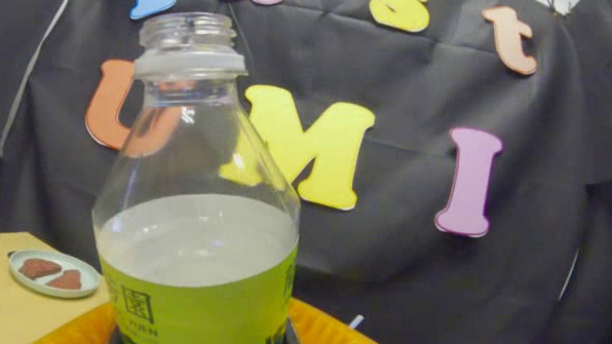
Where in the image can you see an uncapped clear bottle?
(196, 240)

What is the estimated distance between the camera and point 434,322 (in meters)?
0.688

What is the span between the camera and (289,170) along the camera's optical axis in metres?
0.761

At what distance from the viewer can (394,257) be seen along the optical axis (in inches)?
28.25

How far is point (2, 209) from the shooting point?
27.85 inches

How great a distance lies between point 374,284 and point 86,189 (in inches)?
30.65

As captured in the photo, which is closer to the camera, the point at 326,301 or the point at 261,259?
the point at 261,259

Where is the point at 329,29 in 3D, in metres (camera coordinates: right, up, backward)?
(0.086, 0.435, -0.821)

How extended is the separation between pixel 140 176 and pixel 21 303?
59.4 cm

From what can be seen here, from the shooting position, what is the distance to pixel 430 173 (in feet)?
2.453

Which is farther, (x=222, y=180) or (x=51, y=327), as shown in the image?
(x=51, y=327)

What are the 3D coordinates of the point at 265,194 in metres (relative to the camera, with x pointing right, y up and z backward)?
(-0.011, -0.007, -0.094)

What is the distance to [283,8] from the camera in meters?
0.837

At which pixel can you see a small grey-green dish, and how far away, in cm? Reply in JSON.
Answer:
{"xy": [53, 271], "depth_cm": 52.6}

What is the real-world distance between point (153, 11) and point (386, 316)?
118.6 centimetres

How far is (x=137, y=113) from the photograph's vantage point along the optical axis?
0.782 m

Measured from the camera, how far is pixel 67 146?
748 millimetres

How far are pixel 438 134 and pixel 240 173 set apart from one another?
0.773 m
